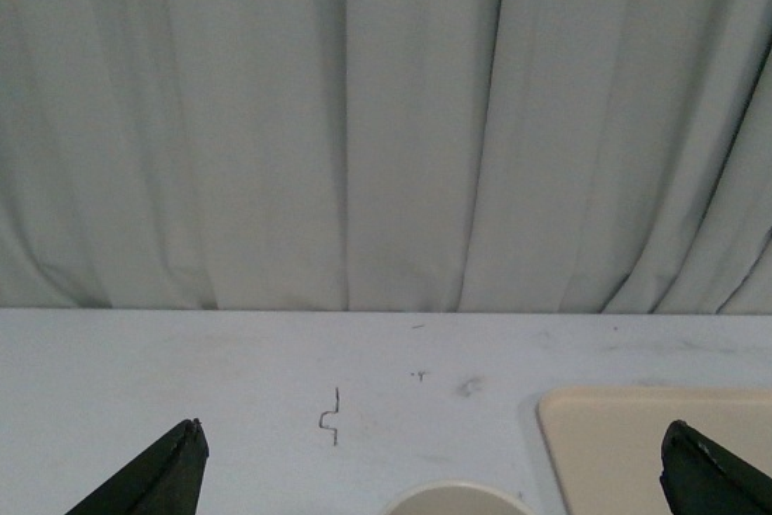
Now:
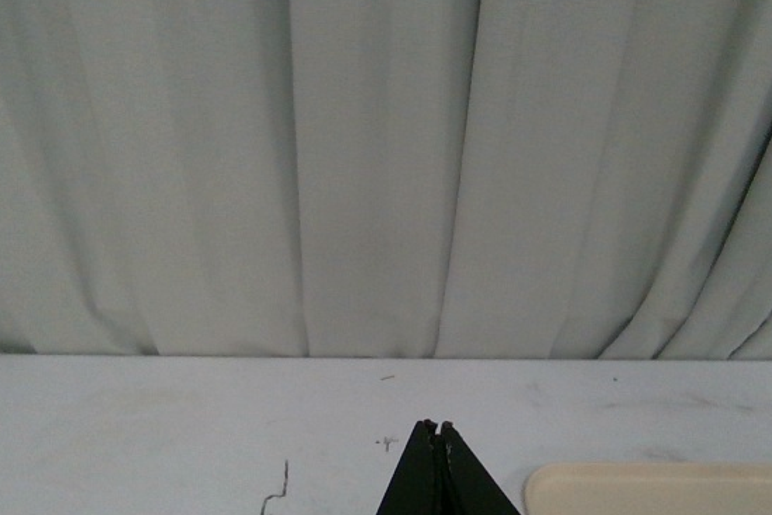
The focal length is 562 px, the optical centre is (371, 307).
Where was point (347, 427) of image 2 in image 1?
[386, 363]
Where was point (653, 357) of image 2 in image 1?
[650, 311]
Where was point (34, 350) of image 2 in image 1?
[111, 305]
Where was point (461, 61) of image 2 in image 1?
[484, 51]
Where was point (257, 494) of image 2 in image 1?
[315, 411]
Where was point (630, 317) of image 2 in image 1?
[628, 274]
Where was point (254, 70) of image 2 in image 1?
[316, 60]
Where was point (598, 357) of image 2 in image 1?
[602, 311]
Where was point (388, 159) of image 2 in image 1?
[423, 133]
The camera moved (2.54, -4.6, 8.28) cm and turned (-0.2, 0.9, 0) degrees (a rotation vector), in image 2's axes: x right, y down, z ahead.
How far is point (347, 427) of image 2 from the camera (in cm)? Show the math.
In image 1: (386, 363)
Lens distortion: small
Corrected for the turn = (386, 363) rotated by (0.2, -0.9, 0) degrees = (377, 361)
Shift in y = 361 − 427 = -66 px
Pixels from centre = 361 − 307 = 54 px
Depth = (focal length × move down − pixels from centre × move ahead) ÷ shift = (562 × (-4.6) − 54 × 8.28) ÷ (-66) = (-2585.2 − 447.12) ÷ (-66) = -3032.32 ÷ (-66) = 45.9 cm
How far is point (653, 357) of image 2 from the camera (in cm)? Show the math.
In image 1: (650, 311)
Lens distortion: small
Corrected for the turn = (650, 311) rotated by (0.2, -0.9, 0) degrees = (639, 309)
Shift in y = 309 − 357 = -48 px
Pixels from centre = 309 − 307 = 2 px
Depth = (focal length × move down − pixels from centre × move ahead) ÷ shift = (562 × (-4.6) − 2 × 8.28) ÷ (-48) = (-2585.2 − 16.56) ÷ (-48) = -2601.76 ÷ (-48) = 54.2 cm
